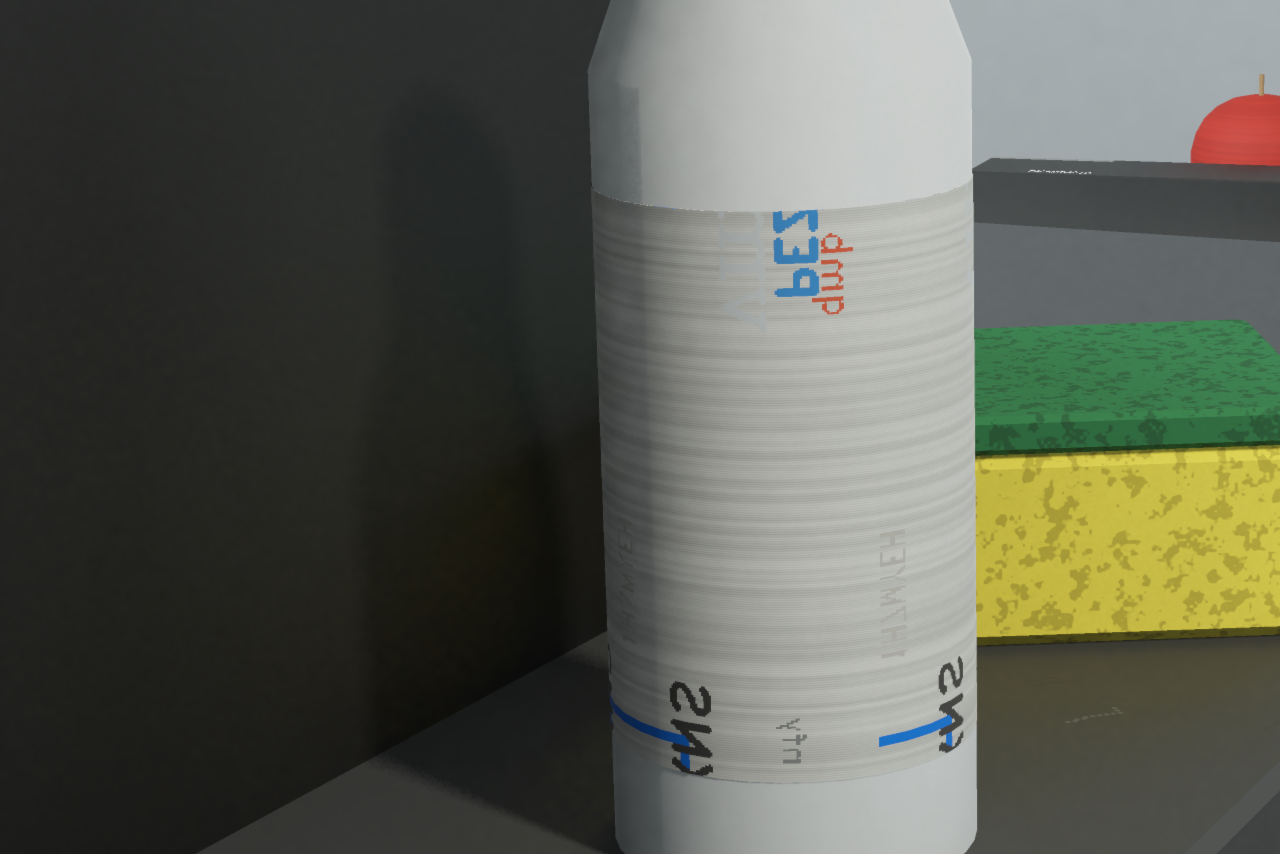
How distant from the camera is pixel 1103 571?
0.482m

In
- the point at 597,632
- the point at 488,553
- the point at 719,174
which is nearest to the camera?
the point at 719,174

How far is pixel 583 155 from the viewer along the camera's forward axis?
0.480 m

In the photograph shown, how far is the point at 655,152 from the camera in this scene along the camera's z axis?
0.376m

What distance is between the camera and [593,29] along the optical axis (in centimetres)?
47.9

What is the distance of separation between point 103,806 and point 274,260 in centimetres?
7.4

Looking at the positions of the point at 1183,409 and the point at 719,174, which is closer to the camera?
the point at 719,174

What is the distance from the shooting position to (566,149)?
1.562 feet

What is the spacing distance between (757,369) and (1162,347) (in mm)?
160

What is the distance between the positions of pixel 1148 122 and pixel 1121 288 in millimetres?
3201

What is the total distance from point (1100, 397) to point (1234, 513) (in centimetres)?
2.7

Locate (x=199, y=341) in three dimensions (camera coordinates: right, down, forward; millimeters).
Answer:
(-56, -11, 403)

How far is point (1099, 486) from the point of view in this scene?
1.571ft

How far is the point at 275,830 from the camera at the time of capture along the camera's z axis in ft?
1.378

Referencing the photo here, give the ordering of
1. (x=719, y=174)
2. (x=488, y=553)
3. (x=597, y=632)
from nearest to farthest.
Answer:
(x=719, y=174)
(x=488, y=553)
(x=597, y=632)

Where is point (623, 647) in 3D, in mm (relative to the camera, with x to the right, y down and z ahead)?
(-2, 28, 399)

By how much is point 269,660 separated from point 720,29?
0.111m

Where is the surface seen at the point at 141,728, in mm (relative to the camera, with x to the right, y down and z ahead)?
(-63, 38, 401)

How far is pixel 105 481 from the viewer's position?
390mm

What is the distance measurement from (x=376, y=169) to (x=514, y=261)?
0.039 meters

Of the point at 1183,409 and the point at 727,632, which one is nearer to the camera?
the point at 727,632

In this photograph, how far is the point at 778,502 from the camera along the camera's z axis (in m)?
0.380

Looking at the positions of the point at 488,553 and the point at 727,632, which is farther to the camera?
the point at 488,553
